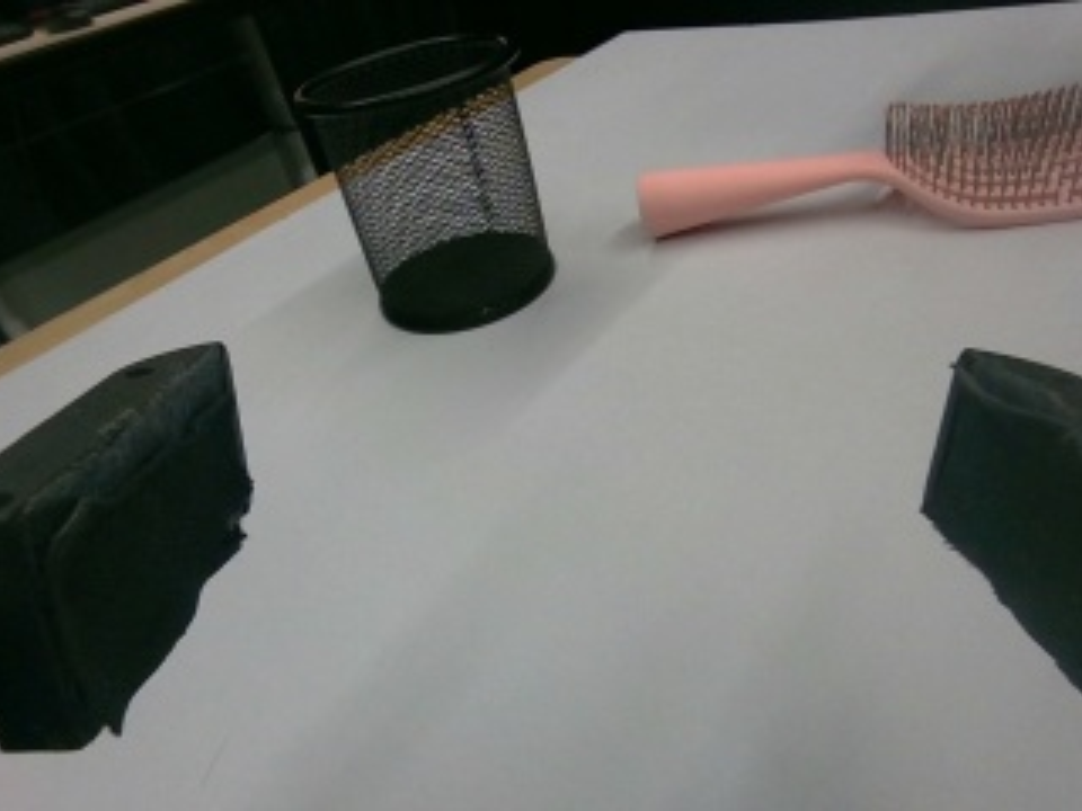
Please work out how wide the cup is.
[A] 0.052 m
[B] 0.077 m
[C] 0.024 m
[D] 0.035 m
[B] 0.077 m

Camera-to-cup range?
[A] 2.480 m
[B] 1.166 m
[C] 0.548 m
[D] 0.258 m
[D] 0.258 m

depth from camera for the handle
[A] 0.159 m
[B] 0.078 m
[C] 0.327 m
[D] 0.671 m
[C] 0.327 m

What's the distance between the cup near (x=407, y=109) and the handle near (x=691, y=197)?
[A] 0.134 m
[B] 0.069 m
[A] 0.134 m

